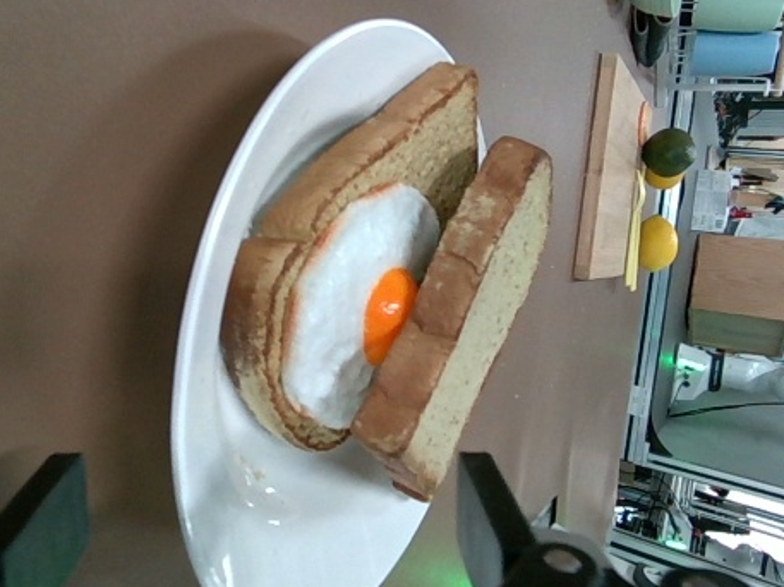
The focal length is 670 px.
**32 millimetres forward along the gripper axis — would that still leave it short of the egg located at x=364, y=301? (Y/N)**
Y.

**left or right for the egg located at x=364, y=301**
Right!

**Up-down offset from the TCP line to the egg located at x=364, y=301, per the wrist camera?**
Moving 29 millimetres up aligns it.

